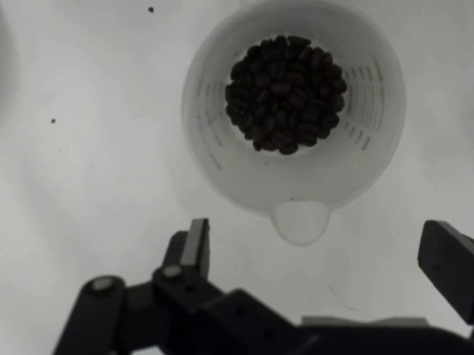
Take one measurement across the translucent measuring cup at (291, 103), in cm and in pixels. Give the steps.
Physical size: about 12.8 cm
Opposite edges: (208, 35), (379, 174)
Apparent size = sqrt((379 - 208)^2 + (174 - 35)^2) = 220 px
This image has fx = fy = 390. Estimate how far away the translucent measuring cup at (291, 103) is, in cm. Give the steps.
Depth = focal length * physical size / apparent size = 390 * 12.8 / 220 = 22.7 cm
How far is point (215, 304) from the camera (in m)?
0.096
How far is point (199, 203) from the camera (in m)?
0.249
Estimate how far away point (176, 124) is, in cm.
23.6
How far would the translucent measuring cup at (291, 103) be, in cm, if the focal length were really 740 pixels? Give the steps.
Depth = focal length * physical size / apparent size = 740 * 12.8 / 220 = 43.1 cm
